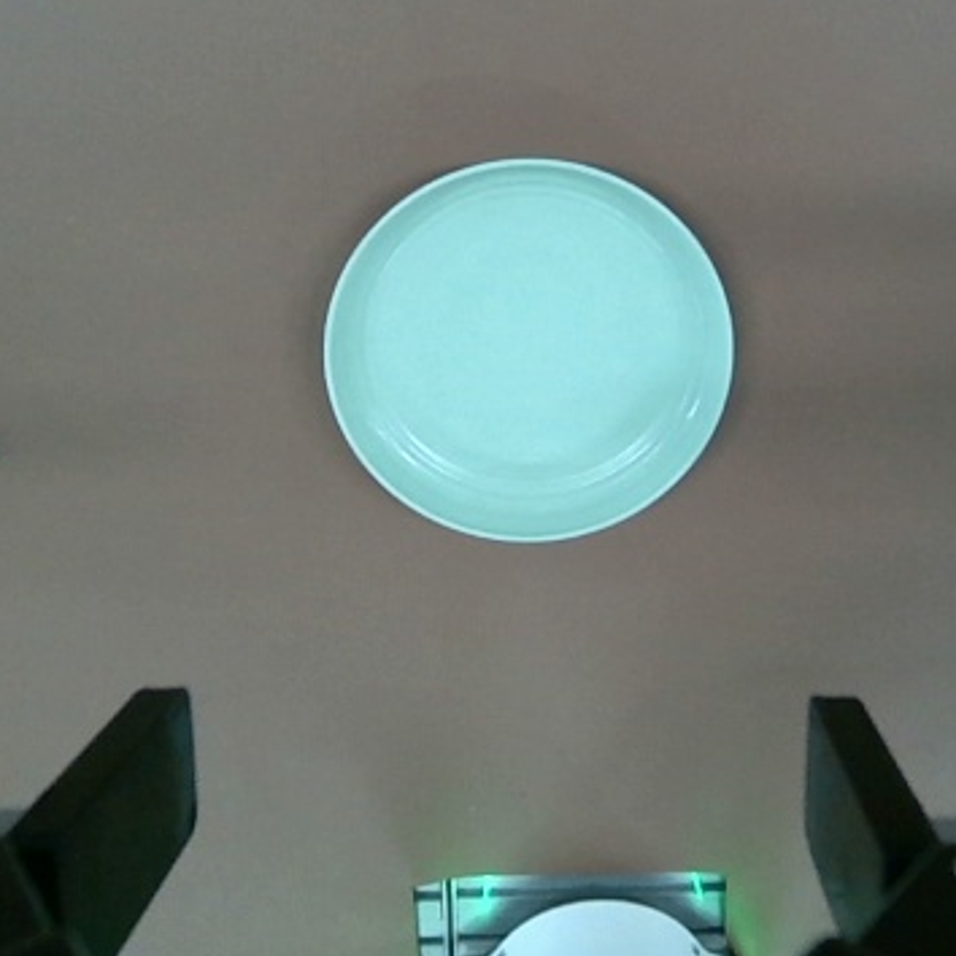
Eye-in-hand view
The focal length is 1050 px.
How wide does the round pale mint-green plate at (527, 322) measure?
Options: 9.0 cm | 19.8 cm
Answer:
19.8 cm
